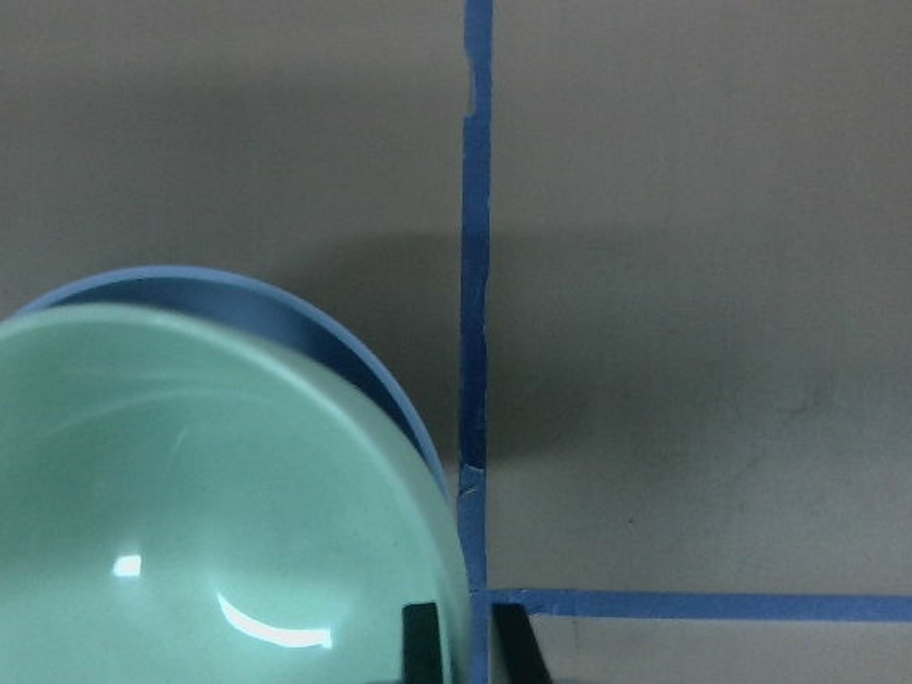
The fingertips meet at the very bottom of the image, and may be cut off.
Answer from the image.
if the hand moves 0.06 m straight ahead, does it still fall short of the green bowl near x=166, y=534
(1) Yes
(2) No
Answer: 1
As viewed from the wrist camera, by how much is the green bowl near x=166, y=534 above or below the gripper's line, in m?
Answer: up: 0.002 m
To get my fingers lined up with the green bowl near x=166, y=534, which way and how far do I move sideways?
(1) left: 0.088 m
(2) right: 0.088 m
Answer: 1
